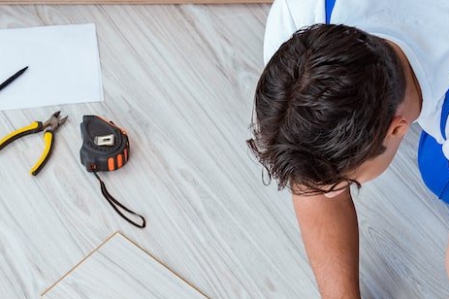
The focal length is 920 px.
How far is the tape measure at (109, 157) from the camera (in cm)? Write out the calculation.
Opposite edges: (84, 115), (144, 227)
Physical size ≈ 32.0 cm
Size in pixels = √((144 - 84)² + (227 - 115)²) = 127 px
Depth = focal length × physical size / size in pixels = 920 × 32.0 / 127 = 231.8 cm
